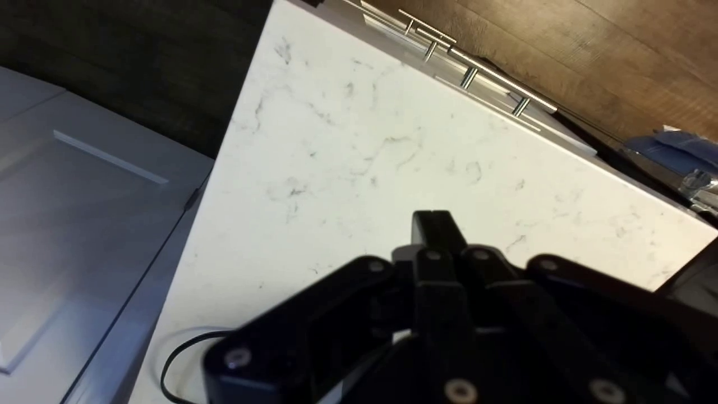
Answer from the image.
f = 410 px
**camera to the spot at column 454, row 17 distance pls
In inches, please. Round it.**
45

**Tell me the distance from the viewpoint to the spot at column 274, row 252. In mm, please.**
420

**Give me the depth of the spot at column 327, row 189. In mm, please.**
383

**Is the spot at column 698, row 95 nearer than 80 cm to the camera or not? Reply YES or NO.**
NO

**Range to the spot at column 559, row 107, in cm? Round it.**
130

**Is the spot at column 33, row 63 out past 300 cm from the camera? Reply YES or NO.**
NO

